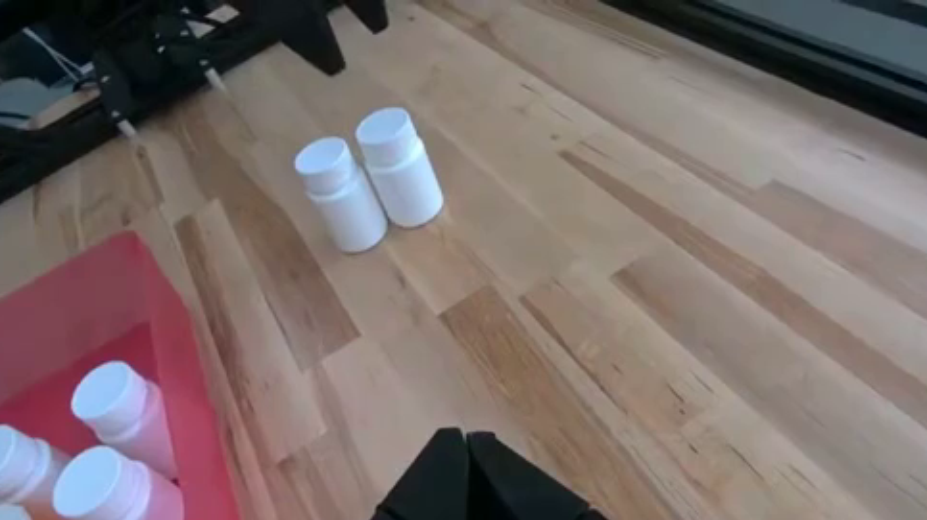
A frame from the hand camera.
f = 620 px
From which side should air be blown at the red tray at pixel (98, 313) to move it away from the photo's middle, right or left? right
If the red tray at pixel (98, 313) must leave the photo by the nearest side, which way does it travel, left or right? left
